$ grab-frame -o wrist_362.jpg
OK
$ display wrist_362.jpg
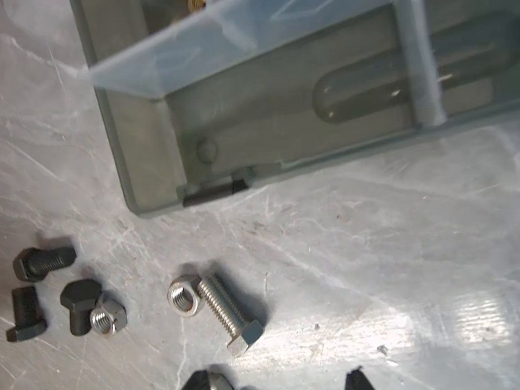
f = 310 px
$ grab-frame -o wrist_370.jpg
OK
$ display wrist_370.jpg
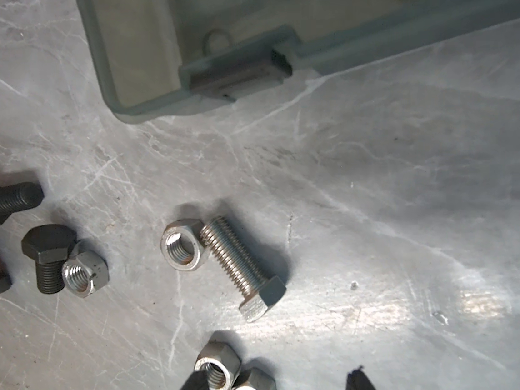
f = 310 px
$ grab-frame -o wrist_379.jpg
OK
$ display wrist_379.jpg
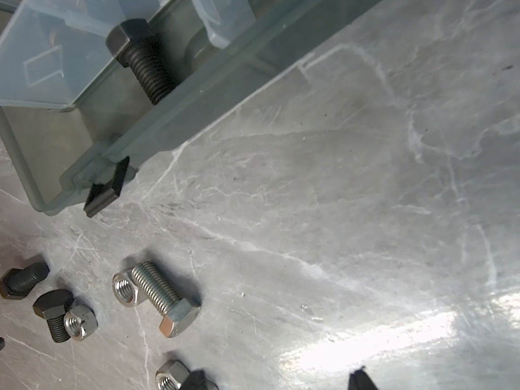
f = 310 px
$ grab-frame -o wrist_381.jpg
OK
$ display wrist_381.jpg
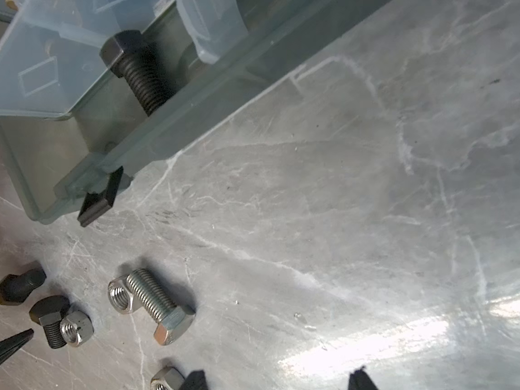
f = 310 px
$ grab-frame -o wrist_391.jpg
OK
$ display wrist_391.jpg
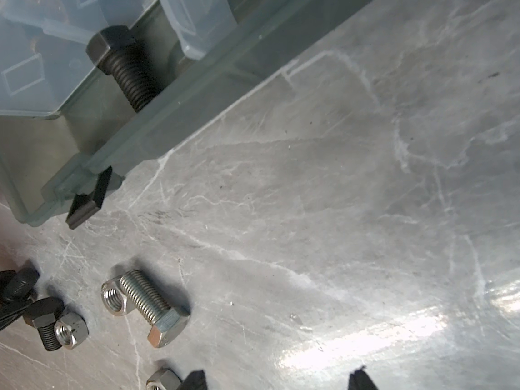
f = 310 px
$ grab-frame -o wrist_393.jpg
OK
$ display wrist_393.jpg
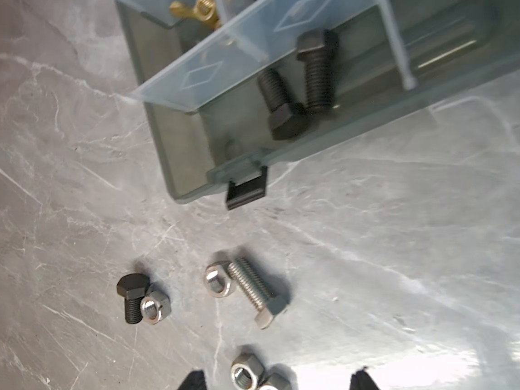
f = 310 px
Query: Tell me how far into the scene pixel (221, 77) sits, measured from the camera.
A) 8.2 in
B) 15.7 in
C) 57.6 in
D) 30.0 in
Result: A) 8.2 in
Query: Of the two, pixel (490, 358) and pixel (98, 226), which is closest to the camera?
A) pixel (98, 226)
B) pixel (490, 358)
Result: B) pixel (490, 358)
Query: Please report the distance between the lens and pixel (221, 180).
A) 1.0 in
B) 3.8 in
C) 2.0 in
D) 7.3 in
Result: D) 7.3 in
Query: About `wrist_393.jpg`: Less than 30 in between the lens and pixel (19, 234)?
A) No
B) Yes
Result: B) Yes
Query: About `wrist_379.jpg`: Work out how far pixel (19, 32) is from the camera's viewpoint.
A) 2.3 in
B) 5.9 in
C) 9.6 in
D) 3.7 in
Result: B) 5.9 in
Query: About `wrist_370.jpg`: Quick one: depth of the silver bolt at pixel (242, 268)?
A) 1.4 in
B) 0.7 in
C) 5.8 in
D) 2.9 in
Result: C) 5.8 in
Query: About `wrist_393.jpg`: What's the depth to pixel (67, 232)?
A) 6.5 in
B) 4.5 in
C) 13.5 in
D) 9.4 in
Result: C) 13.5 in
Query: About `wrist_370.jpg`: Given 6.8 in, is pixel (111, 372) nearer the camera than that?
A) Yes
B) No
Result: B) No
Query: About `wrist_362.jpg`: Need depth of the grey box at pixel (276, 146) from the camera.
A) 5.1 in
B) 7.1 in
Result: B) 7.1 in
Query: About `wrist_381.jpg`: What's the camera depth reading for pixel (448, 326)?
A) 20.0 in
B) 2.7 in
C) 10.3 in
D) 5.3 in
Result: D) 5.3 in
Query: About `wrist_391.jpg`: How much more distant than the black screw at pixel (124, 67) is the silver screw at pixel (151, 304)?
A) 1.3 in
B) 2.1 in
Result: A) 1.3 in
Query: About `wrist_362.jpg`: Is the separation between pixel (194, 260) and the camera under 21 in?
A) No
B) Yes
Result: B) Yes
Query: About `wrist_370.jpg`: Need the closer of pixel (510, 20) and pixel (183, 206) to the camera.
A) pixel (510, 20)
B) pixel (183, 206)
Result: A) pixel (510, 20)
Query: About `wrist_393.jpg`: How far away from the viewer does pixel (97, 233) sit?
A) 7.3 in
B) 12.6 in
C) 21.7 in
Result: B) 12.6 in
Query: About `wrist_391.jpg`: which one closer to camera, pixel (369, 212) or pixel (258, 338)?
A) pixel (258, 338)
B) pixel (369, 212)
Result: B) pixel (369, 212)
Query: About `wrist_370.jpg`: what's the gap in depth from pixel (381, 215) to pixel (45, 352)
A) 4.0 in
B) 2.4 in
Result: A) 4.0 in
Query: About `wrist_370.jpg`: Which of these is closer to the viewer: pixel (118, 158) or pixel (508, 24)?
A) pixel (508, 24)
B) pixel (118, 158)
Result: A) pixel (508, 24)
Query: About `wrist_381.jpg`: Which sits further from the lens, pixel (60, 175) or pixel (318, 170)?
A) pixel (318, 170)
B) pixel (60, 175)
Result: B) pixel (60, 175)
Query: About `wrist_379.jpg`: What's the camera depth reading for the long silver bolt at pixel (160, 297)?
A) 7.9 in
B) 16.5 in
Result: A) 7.9 in
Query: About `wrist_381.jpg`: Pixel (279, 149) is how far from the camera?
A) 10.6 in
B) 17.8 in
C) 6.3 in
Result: C) 6.3 in
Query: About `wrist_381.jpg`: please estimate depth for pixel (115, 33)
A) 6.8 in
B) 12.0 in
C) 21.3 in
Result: A) 6.8 in
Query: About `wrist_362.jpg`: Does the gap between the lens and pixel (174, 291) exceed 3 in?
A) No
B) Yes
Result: B) Yes
